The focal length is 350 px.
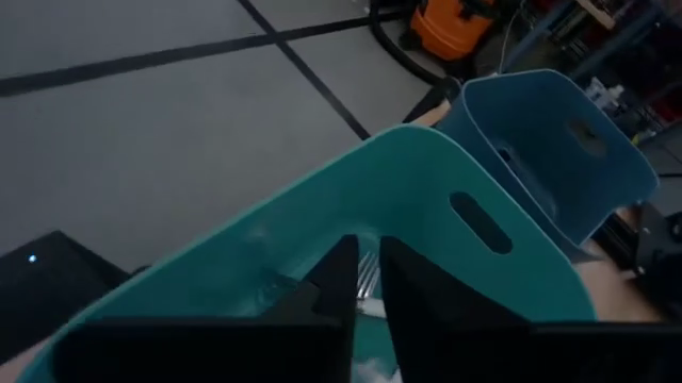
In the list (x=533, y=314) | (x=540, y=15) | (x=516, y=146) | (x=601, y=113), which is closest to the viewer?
(x=533, y=314)

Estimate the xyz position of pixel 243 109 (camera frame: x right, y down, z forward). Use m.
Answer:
(-0.421, -0.363, 1.454)

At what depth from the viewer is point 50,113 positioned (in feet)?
3.601

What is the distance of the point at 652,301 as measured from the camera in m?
0.474

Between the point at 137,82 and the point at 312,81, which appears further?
the point at 312,81

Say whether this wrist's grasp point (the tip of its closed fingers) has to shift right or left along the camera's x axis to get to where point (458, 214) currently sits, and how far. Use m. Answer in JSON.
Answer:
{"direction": "right", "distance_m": 0.082}

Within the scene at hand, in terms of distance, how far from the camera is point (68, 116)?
1119 millimetres

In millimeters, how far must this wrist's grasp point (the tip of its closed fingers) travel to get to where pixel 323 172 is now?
83

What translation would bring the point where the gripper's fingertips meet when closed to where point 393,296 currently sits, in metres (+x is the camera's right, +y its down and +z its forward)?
(0.003, 0.007, -0.022)

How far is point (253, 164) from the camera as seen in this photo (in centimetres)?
133.2

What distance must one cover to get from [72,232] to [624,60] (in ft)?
9.516

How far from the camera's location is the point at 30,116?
3.504 feet

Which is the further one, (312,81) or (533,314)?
(312,81)

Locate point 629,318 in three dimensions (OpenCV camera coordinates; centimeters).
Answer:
(36.3, 15.7, 43.3)

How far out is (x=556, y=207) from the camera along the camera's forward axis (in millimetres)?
474

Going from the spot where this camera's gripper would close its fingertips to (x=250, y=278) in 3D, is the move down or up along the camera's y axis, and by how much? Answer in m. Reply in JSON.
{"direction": "down", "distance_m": 0.036}

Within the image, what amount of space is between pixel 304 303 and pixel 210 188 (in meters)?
1.228

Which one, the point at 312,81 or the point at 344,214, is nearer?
the point at 344,214

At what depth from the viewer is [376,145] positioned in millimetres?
217

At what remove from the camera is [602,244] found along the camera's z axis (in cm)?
49.4

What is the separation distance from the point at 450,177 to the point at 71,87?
141.1 cm

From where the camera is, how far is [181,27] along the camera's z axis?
155.1 centimetres

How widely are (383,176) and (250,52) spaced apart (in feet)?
5.306

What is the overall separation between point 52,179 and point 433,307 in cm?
128.4

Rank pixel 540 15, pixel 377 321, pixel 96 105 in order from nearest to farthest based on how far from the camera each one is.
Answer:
1. pixel 377 321
2. pixel 96 105
3. pixel 540 15

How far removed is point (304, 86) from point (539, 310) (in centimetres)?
161.1

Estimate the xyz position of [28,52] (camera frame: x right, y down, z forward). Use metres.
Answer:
(-1.082, -0.489, 1.174)
